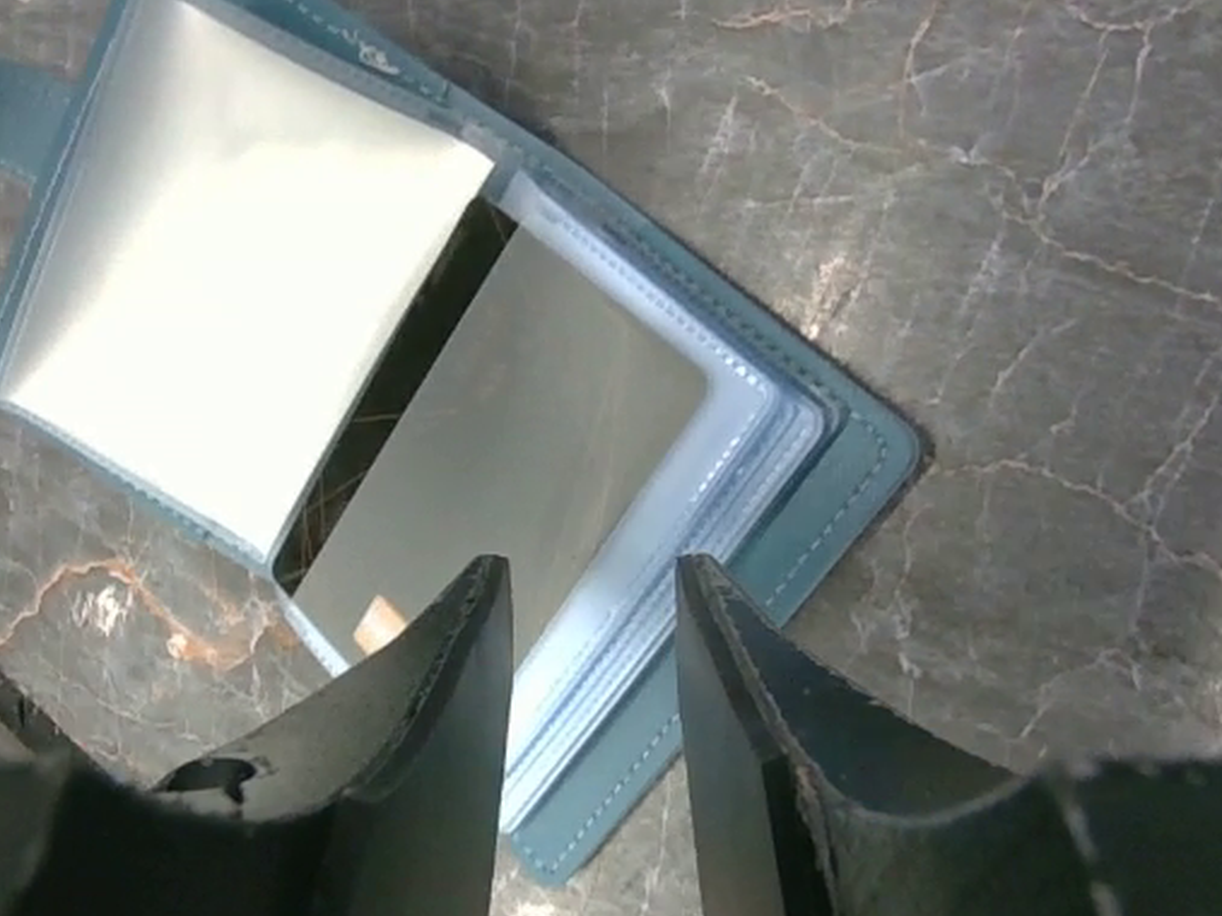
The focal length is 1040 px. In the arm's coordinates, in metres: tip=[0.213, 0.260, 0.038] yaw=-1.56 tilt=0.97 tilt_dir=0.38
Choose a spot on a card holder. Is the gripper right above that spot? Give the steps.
Card holder: at (823, 459)
Where the gripper would land: (640, 566)
Gap right in the picture ≈ 0.026 m
Gap up in the picture ≈ 0.017 m
Picture right, in the arm's axes = (cos(yaw), sin(yaw)) = (cos(-1.56), sin(-1.56)) = (0.011, -1.000)
Picture up, in the arm's axes = (-sin(yaw), cos(yaw)) = (1.000, 0.011)
Move = gap right × picture right + gap up × picture up = 0.026 × (0.011, -1.000) + 0.017 × (1.000, 0.011) = (0.017, -0.026) m
Target = tip + move = (0.213, 0.260) + (0.017, -0.026) = (0.230, 0.234) m
Distance to move = √(0.017² + (-0.026)²) = 0.031 m
Lined up (within 0.02 m)? 0.031 ≥ 0.02, so no
